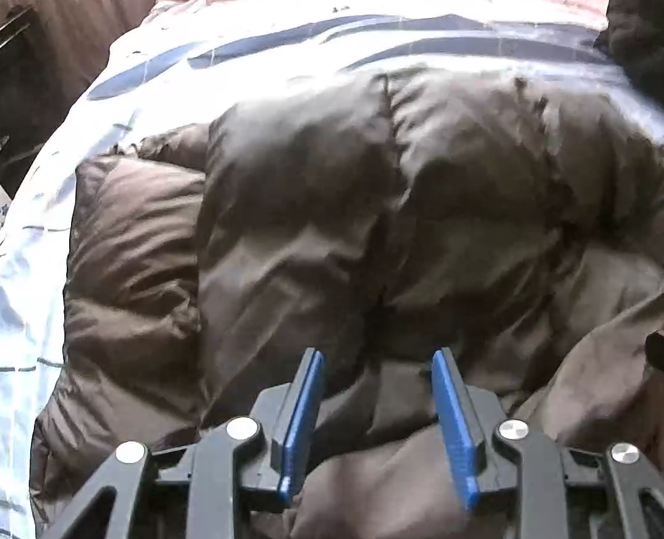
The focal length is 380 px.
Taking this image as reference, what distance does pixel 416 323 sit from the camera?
17.1 centimetres

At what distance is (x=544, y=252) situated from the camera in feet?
0.530

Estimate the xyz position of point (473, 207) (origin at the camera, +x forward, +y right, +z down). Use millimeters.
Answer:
(161, 64, -28)

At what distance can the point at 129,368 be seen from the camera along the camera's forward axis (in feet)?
0.594

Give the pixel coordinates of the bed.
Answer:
(5, 301)

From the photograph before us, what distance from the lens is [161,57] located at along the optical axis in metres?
0.537

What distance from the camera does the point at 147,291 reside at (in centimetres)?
18.8

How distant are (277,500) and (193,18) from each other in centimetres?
93.0

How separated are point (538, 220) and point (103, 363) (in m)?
0.247

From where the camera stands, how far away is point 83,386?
0.583ft

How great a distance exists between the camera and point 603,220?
170 mm

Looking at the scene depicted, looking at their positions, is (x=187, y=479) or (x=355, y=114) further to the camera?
(x=355, y=114)

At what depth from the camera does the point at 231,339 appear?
0.541ft

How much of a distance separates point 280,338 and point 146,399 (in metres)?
0.093

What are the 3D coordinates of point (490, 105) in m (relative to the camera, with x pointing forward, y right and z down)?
(0.173, 0.082, -0.087)

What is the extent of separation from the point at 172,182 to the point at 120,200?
0.037m

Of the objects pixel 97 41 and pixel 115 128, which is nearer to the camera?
pixel 115 128
